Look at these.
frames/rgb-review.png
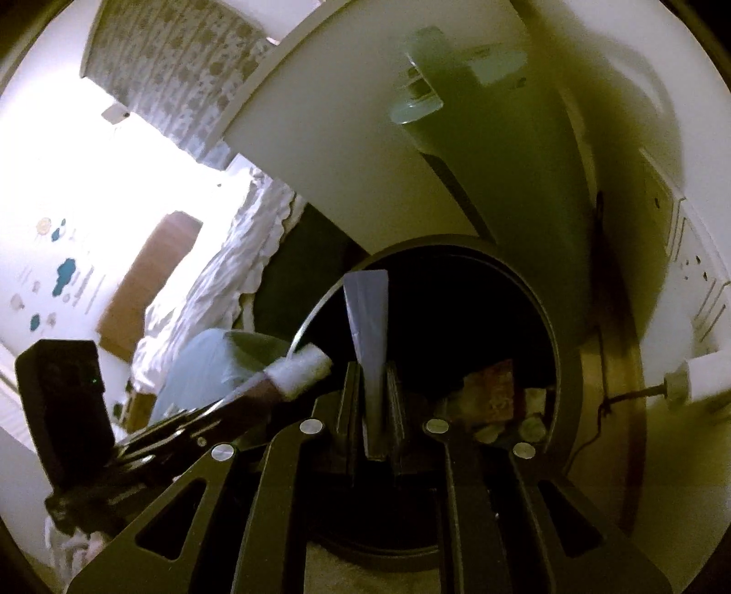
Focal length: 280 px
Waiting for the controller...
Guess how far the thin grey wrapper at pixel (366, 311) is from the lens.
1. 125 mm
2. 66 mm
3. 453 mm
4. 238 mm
1

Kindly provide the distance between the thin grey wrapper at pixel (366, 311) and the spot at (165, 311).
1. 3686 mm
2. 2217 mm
2

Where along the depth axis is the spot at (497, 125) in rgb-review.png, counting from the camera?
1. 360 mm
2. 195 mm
2

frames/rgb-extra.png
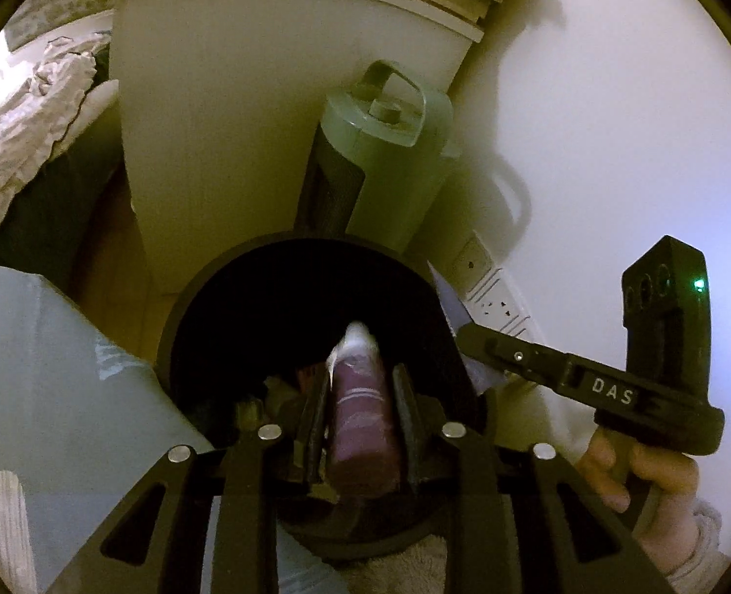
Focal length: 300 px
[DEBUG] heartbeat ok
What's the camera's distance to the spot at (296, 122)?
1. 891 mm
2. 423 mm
2

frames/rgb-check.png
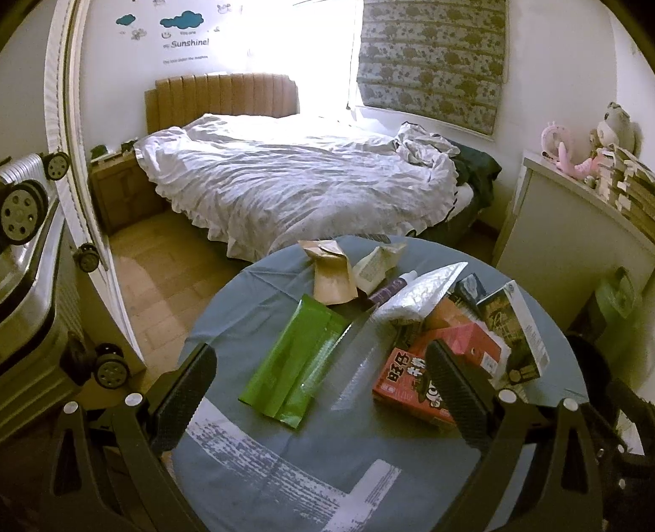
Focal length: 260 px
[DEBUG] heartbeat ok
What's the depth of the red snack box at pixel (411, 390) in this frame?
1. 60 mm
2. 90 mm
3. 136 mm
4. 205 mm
4

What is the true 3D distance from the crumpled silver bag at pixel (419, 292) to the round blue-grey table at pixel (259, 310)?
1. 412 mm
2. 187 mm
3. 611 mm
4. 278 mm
2

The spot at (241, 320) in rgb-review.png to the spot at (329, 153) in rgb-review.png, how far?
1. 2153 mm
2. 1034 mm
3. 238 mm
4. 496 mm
4

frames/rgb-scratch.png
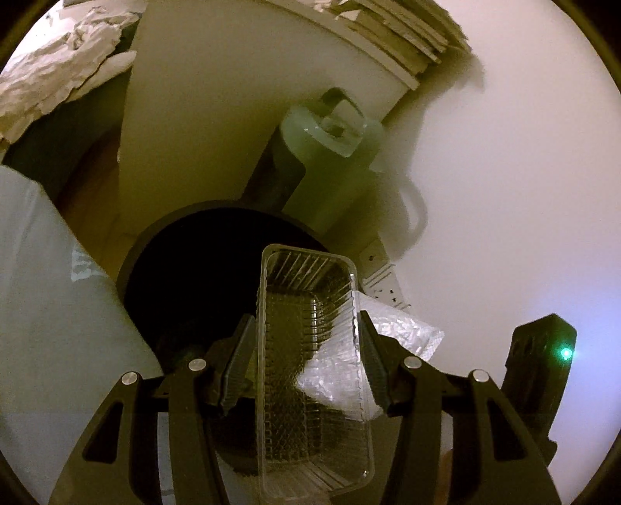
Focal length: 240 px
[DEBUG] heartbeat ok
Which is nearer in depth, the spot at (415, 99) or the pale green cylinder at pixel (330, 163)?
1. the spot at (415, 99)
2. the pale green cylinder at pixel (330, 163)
2

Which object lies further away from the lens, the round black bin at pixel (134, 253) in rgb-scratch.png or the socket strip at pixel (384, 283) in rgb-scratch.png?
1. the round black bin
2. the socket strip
2

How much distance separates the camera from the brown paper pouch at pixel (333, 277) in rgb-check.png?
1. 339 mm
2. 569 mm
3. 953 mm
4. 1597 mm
1

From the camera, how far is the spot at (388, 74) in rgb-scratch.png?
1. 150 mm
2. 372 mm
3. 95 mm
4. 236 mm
2

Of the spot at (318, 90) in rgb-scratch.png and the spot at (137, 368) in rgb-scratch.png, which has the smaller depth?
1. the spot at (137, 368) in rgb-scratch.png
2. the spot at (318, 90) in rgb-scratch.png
1

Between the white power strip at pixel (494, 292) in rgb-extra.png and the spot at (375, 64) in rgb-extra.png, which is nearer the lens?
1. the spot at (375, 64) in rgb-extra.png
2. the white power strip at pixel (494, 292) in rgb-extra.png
1

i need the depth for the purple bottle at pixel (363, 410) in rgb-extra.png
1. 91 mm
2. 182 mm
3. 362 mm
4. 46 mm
1

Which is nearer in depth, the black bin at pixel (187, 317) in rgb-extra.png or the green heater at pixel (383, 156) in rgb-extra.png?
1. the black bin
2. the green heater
1

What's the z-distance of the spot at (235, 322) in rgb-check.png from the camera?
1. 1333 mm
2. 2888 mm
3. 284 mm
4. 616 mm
3

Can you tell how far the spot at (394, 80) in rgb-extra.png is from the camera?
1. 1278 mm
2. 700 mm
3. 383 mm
3

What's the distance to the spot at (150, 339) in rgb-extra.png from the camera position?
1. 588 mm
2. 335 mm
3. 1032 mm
1

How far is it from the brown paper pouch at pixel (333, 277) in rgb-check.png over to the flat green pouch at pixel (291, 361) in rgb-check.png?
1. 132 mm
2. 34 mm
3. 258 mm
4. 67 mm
1

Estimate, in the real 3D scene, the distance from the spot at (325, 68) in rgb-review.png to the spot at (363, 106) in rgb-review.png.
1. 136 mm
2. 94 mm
2

